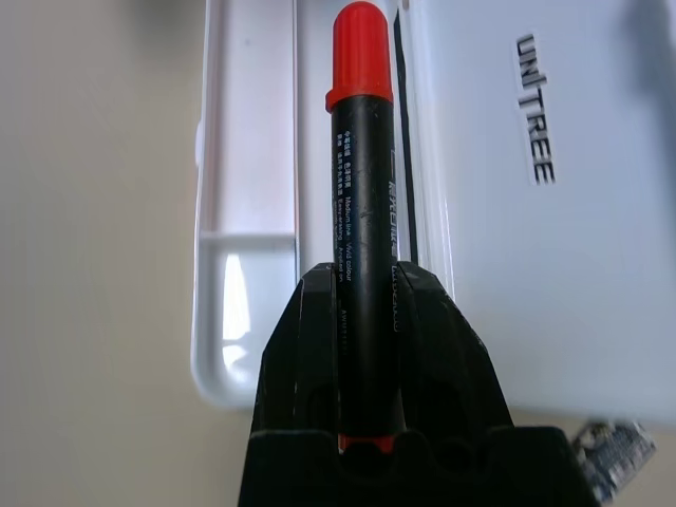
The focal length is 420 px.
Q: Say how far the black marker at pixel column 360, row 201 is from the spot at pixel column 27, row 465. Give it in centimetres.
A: 14.9
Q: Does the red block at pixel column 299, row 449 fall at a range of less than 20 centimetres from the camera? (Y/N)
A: Not in frame.
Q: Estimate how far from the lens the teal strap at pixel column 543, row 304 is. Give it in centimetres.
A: Not found.
